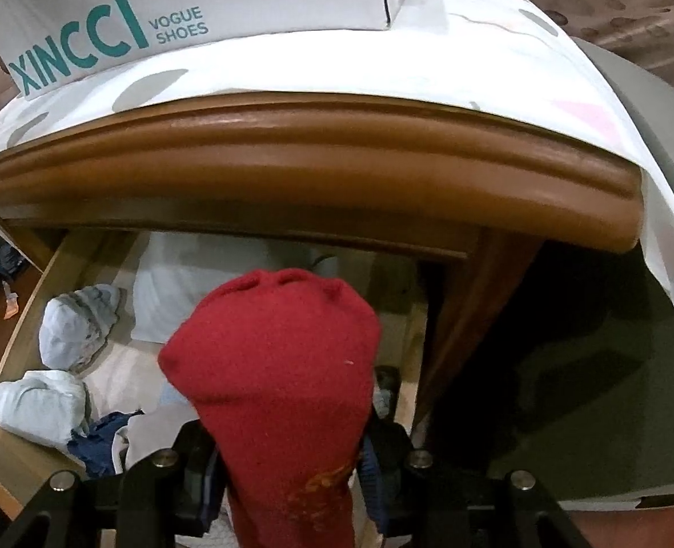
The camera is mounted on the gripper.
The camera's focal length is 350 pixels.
What's the camera's distance to pixel x=153, y=300, in cm? 29.3
pixel x=283, y=15 further from lens than pixel x=386, y=467 yes
Would you say pixel x=523, y=110 sits under 20 cm away from the camera? yes
For this photo, is pixel x=151, y=416 or pixel x=150, y=31 closer to the camera? pixel x=150, y=31
does pixel x=485, y=174 exceed 14 cm in distance from the camera no
Give me the direct distance from pixel x=283, y=15 to pixel x=153, y=300. Use cm. 26.5
